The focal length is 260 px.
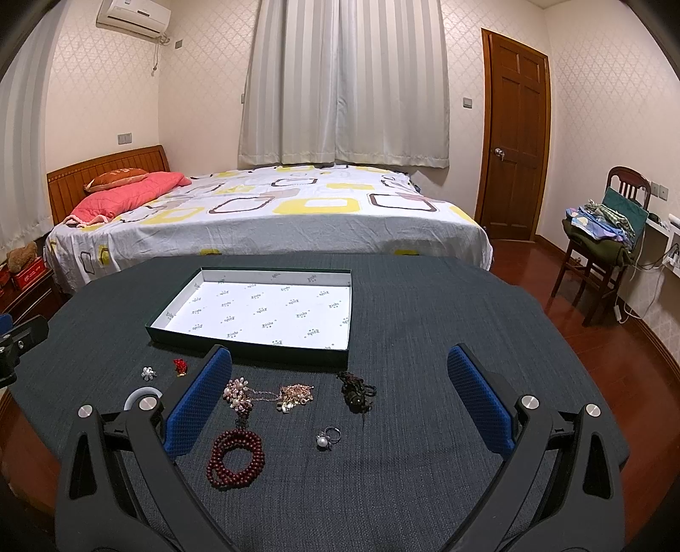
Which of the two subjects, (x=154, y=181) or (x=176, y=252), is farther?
(x=154, y=181)

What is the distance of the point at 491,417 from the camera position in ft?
0.217

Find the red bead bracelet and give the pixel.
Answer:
(235,458)

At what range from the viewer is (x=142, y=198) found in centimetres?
113.5

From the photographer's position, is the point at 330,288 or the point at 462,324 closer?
the point at 462,324

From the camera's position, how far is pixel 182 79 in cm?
152.3

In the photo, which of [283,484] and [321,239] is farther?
[321,239]

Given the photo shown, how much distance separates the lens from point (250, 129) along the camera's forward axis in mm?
1755

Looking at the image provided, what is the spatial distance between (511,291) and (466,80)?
2.045 meters

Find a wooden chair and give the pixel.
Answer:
[603,246]

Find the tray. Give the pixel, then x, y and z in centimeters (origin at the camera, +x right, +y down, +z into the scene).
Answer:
[178, 335], at (-23.6, 9.1, 32.4)

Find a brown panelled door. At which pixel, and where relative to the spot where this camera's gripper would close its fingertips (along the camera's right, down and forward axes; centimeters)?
(516,136), offset (154.8, -124.2, 154.6)

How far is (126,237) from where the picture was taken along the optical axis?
2.362 feet

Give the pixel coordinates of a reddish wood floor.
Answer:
(595, 339)

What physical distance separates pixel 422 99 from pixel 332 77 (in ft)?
2.314

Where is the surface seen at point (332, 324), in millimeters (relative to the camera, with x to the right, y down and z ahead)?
(-11, 80, 404)

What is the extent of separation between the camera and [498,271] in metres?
1.632

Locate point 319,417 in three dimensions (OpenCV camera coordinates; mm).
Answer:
(-23, 162, 261)

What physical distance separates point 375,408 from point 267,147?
2038mm

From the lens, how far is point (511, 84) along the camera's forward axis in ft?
4.747

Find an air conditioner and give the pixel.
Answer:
[134, 16]

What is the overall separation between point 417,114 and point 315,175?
99.5 centimetres

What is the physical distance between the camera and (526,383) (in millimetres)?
272
